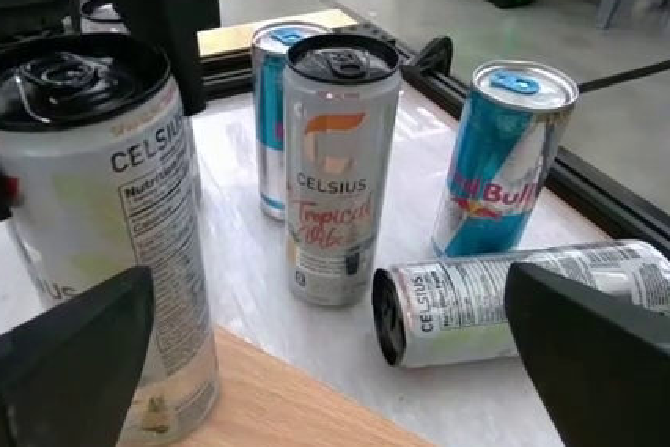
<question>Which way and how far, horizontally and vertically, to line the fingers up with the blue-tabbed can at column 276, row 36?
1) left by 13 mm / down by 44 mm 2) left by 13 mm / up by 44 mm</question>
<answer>2</answer>
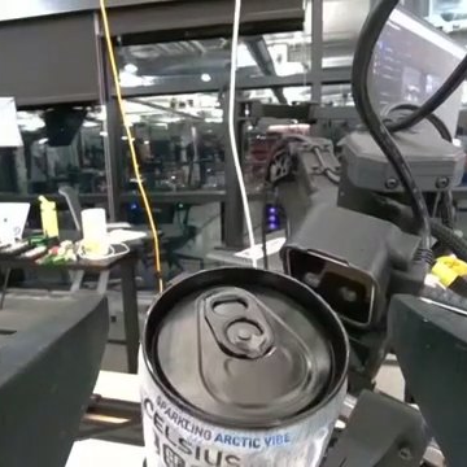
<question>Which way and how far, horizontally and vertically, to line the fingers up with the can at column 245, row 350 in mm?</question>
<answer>Left by 0 mm / down by 7 mm</answer>
